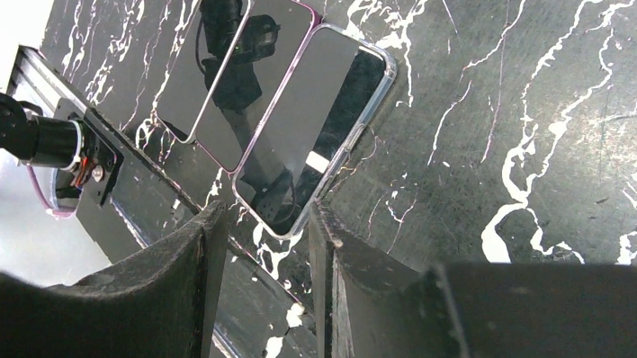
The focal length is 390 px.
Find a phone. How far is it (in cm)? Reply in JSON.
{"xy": [329, 95], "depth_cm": 27.2}
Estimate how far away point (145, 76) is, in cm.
43.6
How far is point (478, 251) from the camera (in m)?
0.213
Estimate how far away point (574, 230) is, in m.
0.188
